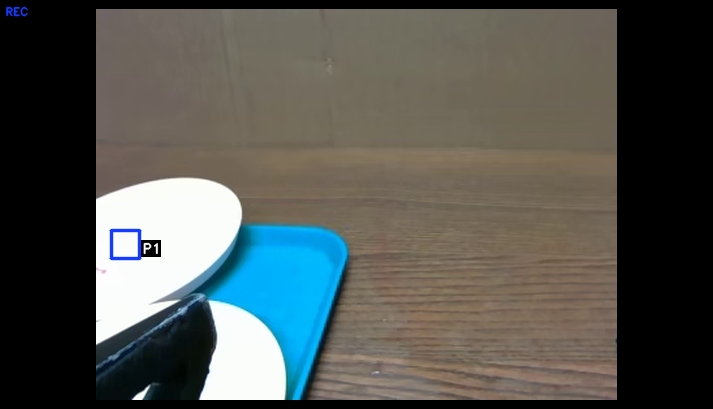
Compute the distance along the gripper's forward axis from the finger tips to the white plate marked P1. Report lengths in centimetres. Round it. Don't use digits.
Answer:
Twenty-six centimetres
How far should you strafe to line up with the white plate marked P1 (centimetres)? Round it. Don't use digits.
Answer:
Left by twenty-eight centimetres
